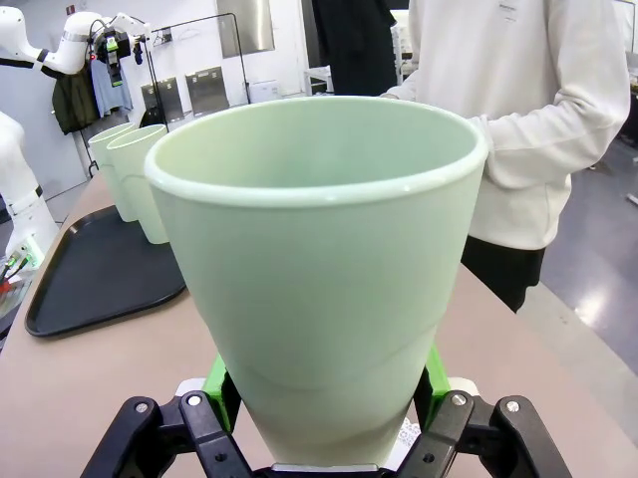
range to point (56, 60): 68.6 cm
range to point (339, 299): 6.6 cm
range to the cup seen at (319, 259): 6.1 cm
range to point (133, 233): 53.5 cm
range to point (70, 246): 53.6 cm
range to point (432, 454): 7.6 cm
